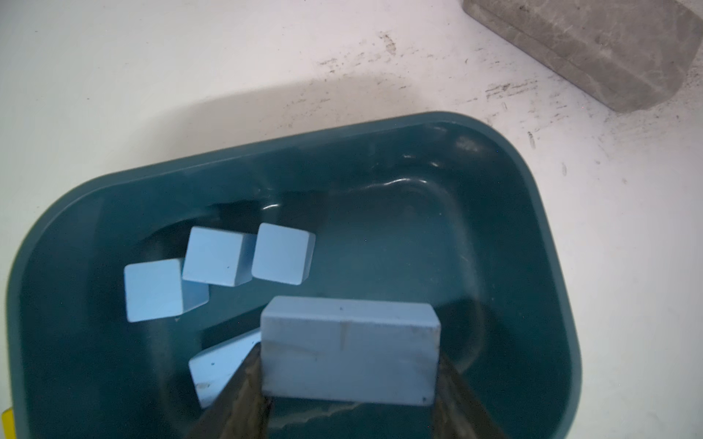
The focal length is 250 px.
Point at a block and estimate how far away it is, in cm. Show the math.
Position in the image: (357, 351)
Edge pixels: (261, 346), (438, 355)
Size in pixels = sqrt((438 - 261)^2 + (355 - 346)^2) = 177 px
True size ≈ 5.9 cm
Distance from the camera = focal length * true size / size in pixels = 250 * 5.9 / 177 = 8.3 cm
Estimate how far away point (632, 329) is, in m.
0.19
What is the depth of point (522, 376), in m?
0.14
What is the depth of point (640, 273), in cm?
19.2
